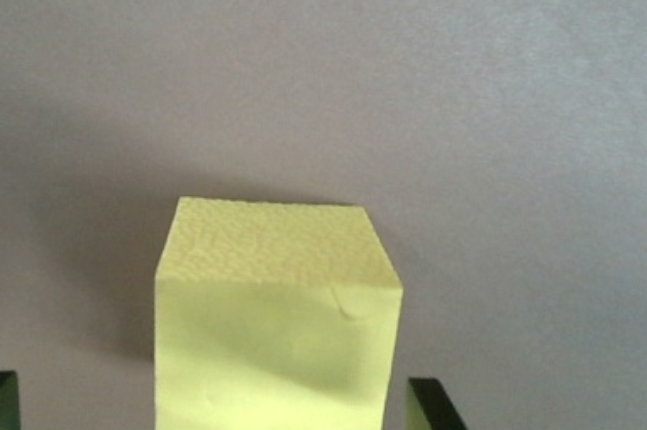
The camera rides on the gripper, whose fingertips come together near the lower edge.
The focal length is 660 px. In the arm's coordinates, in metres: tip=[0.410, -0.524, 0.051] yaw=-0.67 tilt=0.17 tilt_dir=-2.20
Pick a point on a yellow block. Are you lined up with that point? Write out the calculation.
Yellow block: pixel (270, 351)
Where the gripper would land: (213, 411)
Gap right in the image ≈ 0.014 m
Gap up in the image ≈ 0.018 m
Image right, in the arm's axes = (cos(yaw), sin(yaw)) = (cos(-0.67), sin(-0.67)) = (0.784, -0.621)
Image up, in the arm's axes = (-sin(yaw), cos(yaw)) = (0.621, 0.784)
Move = gap right × image right + gap up × image up = 0.014 × (0.784, -0.621) + 0.018 × (0.621, 0.784) = (0.022, 0.005) m
New position = tip + move = (0.410, -0.524) + (0.022, 0.005) = (0.432, -0.519) m
Length of the move = √(0.022² + 0.005²) = 0.023 m
Lined up (within 0.02 m)? 0.023 ≥ 0.02, so no
